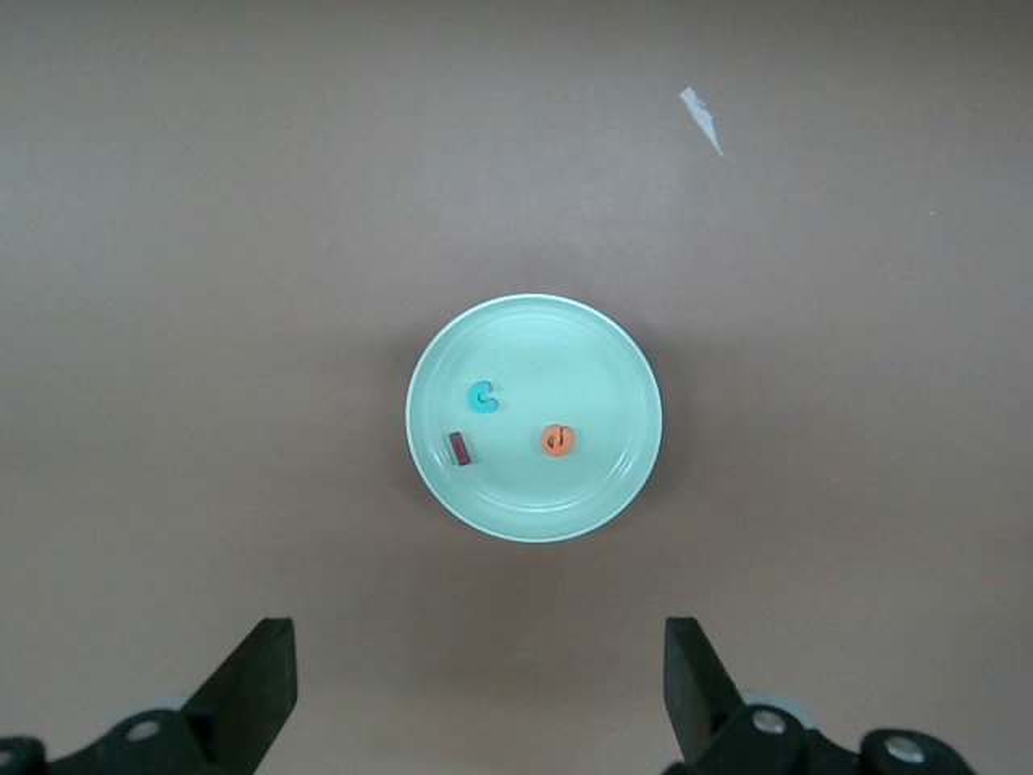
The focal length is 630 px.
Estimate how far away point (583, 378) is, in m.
0.491
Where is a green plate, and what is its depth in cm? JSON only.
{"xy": [560, 364], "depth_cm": 49.0}
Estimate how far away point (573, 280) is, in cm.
48.3
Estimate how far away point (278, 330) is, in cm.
50.7
